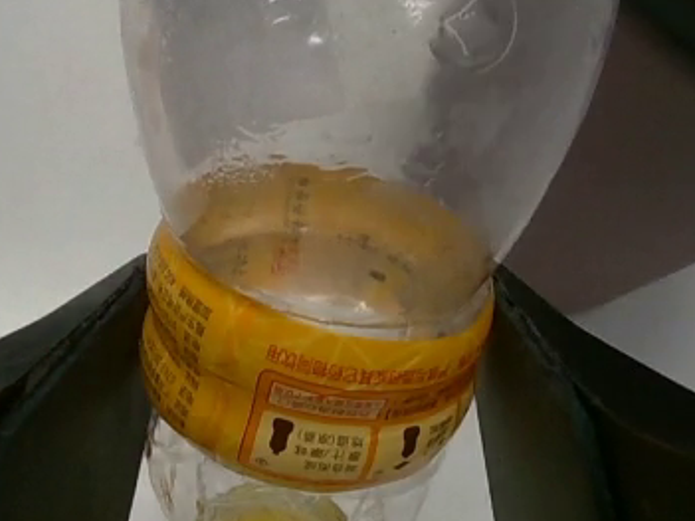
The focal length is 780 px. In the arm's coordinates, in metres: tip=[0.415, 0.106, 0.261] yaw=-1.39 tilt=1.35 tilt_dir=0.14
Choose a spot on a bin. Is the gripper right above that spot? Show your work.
Bin: at (668, 199)
Going straight down, the gripper lands at: (249, 456)
Offset right in the picture ≈ 0.132 m
Offset up in the picture ≈ 0.066 m
Picture right, in the arm's axes = (cos(yaw), sin(yaw)) = (cos(-1.39), sin(-1.39)) = (0.180, -0.984)
Picture up, in the arm's axes = (-sin(yaw), cos(yaw)) = (0.984, 0.180)
Move = offset right × picture right + offset up × picture up = 0.132 × (0.180, -0.984) + 0.066 × (0.984, 0.180) = (0.089, -0.118) m
New position = tip + move = (0.415, 0.106) + (0.089, -0.118) = (0.504, -0.012) m
Distance to move = √(0.089² + (-0.118)²) = 0.148 m
Lined up (within 0.02 m)? 0.148 ≥ 0.02, so no
